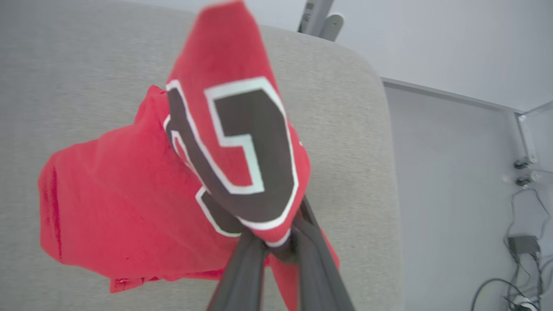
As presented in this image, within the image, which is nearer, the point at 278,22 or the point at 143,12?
the point at 143,12

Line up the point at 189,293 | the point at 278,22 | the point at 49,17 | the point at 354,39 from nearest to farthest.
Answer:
1. the point at 189,293
2. the point at 49,17
3. the point at 278,22
4. the point at 354,39

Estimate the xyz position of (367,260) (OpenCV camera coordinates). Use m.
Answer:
(0.108, 0.123, 0.248)

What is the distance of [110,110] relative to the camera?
0.772 feet

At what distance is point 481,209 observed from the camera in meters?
0.80

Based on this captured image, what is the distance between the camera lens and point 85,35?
0.26m

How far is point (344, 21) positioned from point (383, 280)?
61.2 cm

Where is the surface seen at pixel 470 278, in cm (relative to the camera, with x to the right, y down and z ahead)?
(68.8, 43.5, 72.5)

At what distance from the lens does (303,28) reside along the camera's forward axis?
1.874ft

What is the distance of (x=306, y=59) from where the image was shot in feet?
1.10

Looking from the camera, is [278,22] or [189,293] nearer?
[189,293]

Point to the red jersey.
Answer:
(129,207)

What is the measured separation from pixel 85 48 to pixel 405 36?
772 mm

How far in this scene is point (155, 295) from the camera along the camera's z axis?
7.83 inches

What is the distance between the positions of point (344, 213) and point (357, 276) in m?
0.07

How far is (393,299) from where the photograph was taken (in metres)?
0.24

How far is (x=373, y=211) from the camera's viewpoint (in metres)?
0.27

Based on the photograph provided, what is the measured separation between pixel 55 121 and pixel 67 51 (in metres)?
0.10
